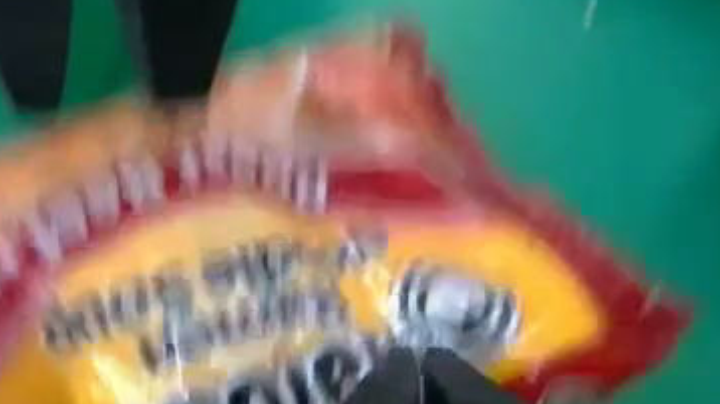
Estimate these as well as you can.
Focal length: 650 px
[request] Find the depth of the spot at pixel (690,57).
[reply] approximately 195 mm
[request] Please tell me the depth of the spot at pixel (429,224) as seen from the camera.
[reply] approximately 124 mm
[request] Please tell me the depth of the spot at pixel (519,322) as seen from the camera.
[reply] approximately 111 mm
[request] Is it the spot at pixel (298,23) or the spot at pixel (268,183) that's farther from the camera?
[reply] the spot at pixel (298,23)
